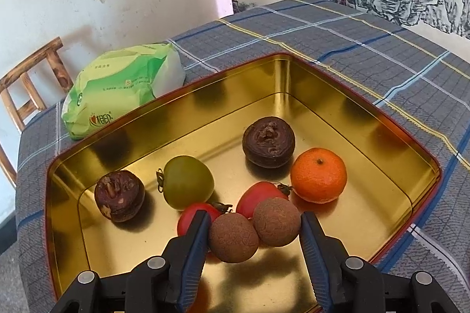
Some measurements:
A hand reaching in from which edge of the photo is less likely to knock the orange at [317, 174], left or right?
left
If this photo were flipped vertically, which side would the orange at [317, 174] be on, right or left?
right
